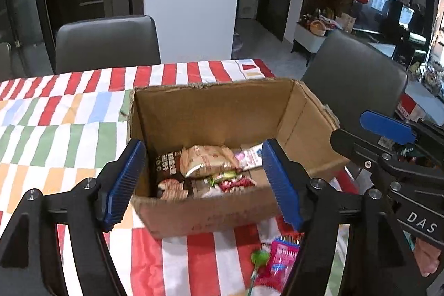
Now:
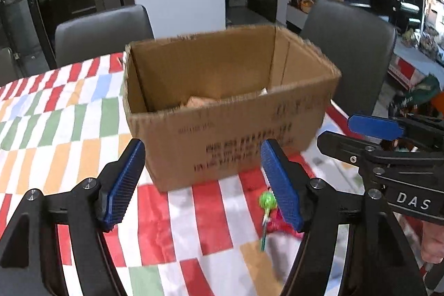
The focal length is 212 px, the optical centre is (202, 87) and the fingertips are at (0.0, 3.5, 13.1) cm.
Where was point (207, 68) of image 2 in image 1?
[213, 116]
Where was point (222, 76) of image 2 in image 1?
[228, 125]
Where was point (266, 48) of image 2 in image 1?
[280, 101]
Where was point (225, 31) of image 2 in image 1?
[239, 82]
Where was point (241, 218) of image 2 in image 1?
[231, 270]
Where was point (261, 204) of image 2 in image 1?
[252, 259]
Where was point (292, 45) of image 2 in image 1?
[309, 104]
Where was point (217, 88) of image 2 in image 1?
[222, 135]
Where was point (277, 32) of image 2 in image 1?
[295, 87]
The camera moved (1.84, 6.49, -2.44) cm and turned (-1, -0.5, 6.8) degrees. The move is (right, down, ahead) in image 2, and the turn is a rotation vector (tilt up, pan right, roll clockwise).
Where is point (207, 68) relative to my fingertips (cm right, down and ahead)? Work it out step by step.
Match in image 1: (213, 116)
Lens distortion: small
Corrected for the turn = (213, 116) rotated by (1, 0.5, -6.8) degrees = (218, 111)
Shift in y = 111 - 68 = 43 px
Pixels from centre = 111 - 87 = 24 px
Depth = (focal length * move down - pixels from centre * move ahead) / shift = (212 * 6.49 - 24 * (-2.44)) / 43 = (1375.88 - (-58.56)) / 43 = 1434.44 / 43 = 33.4 cm
Right of the camera = (x - centre x) * depth / focal length = (207 - 202) * 33.4 / 212 = 0.8 cm
Down from the camera = (y - centre y) * depth / focal length = (68 - 87) * 33.4 / 212 = -3.0 cm
Offset = (right, down, depth) - fingertips = (0.8, -3.0, 33.4) - (0.0, 3.5, 13.1) = (0.8, -6.5, 20.3) cm
If I closed now, would that point be between the fingertips? no
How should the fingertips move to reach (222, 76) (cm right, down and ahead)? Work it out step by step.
Match in image 1: (228, 125)
Lens distortion: small
Corrected for the turn = (228, 125) rotated by (1, 0.5, -6.8) degrees = (234, 118)
Shift in y = 118 - 76 = 42 px
Pixels from centre = 118 - 87 = 31 px
Depth = (focal length * move down - pixels from centre * move ahead) / shift = (212 * 6.49 - 31 * (-2.44)) / 42 = (1375.88 - (-75.64)) / 42 = 1451.52 / 42 = 34.6 cm
Right of the camera = (x - centre x) * depth / focal length = (222 - 202) * 34.6 / 212 = 3.3 cm
Down from the camera = (y - centre y) * depth / focal length = (76 - 87) * 34.6 / 212 = -1.8 cm
Offset = (right, down, depth) - fingertips = (3.3, -1.8, 34.6) - (0.0, 3.5, 13.1) = (3.3, -5.3, 21.5) cm
If I closed now, would that point be between the fingertips? no
